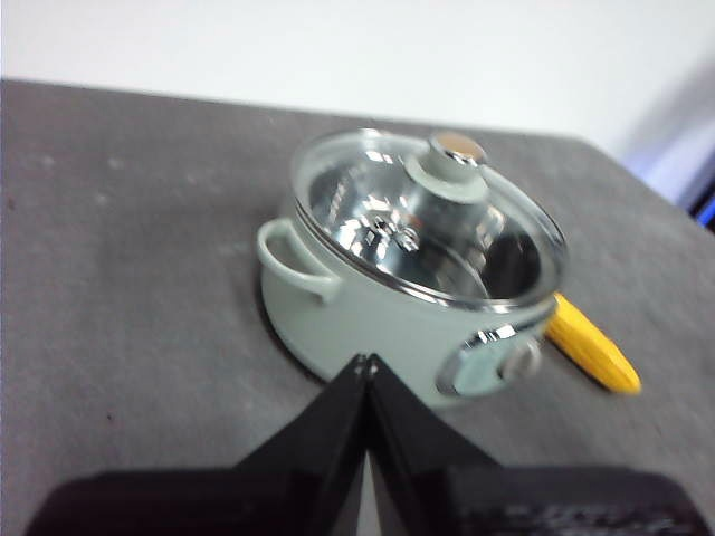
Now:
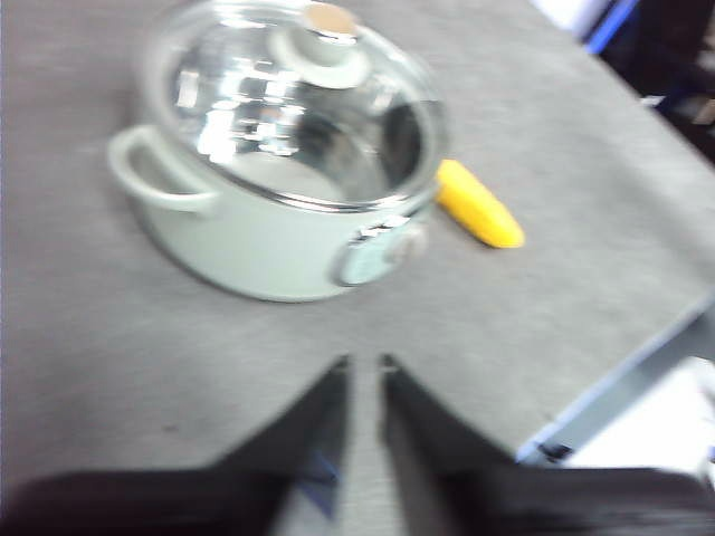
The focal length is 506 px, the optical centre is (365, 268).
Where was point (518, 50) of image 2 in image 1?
[624, 213]
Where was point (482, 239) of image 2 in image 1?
[596, 379]
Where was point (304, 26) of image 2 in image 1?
[436, 147]
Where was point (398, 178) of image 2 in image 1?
[509, 294]
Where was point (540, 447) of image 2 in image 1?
out of view
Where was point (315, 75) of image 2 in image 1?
[440, 189]
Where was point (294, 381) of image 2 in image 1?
hidden
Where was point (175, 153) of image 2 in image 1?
[311, 241]
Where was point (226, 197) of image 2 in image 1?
[349, 284]
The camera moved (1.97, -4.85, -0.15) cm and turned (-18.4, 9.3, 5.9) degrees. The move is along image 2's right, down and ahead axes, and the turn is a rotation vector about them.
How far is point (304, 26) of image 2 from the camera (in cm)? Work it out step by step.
Match in image 1: (436, 147)
Lens distortion: small
Without the rotation = (436, 147) rotated by (18.4, -9.3, -5.9) degrees = (333, -48)
Parallax in y = -48 - 26 = -74 px
Pixels from centre = -48 - 268 = -316 px
Depth = (focal length * move down - pixels from centre * move ahead) / parallax = (506 * (-4.85) - (-316) * (-0.15)) / (-74) = (-2454.1 - 47.4) / (-74) = -2501.5 / (-74) = 33.8 cm
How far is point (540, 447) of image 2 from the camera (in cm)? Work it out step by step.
Match in image 1: out of view, so can't triangulate
Estimated depth ≈ 44.5 cm
